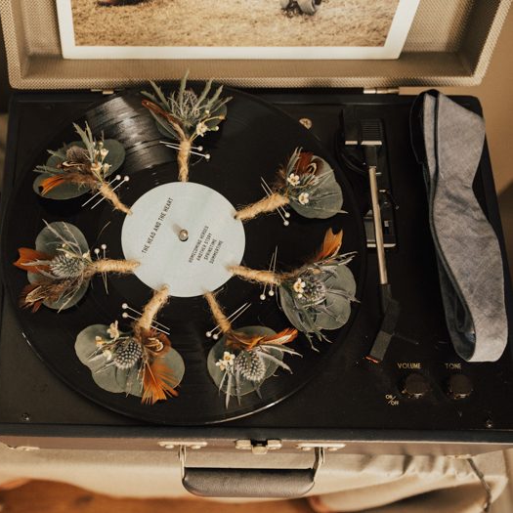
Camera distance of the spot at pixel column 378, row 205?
Around 77.8 centimetres.
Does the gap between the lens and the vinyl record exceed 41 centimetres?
Yes.
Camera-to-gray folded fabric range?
Around 76.6 centimetres.
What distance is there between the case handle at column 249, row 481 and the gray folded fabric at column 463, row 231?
Around 27.5 centimetres.
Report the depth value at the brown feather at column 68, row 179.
Around 76.3 centimetres.
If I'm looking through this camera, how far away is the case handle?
Around 79.7 centimetres.
